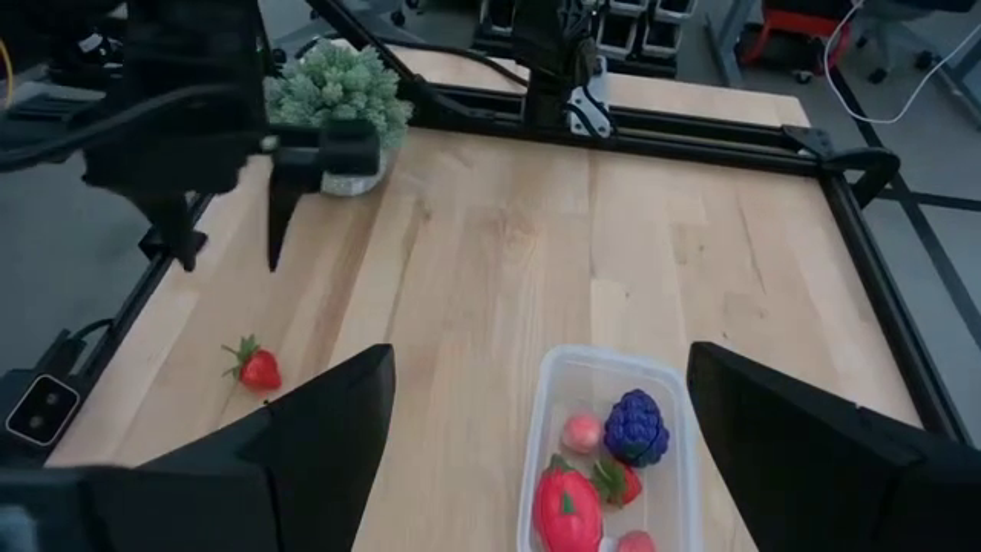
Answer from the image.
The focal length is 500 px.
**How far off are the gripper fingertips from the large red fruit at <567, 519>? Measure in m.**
0.267 meters

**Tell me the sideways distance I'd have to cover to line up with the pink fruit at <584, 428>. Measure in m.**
Right by 0.061 meters

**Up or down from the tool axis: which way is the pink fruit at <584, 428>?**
Down

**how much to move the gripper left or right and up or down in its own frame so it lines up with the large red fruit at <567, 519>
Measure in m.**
Right by 0.039 meters; down by 0.210 meters

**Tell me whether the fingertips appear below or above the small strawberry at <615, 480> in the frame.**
Above

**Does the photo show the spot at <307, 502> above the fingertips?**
No

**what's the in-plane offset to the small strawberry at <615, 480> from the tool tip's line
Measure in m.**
Right by 0.079 meters; down by 0.209 meters

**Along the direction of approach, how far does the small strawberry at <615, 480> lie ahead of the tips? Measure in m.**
0.193 meters

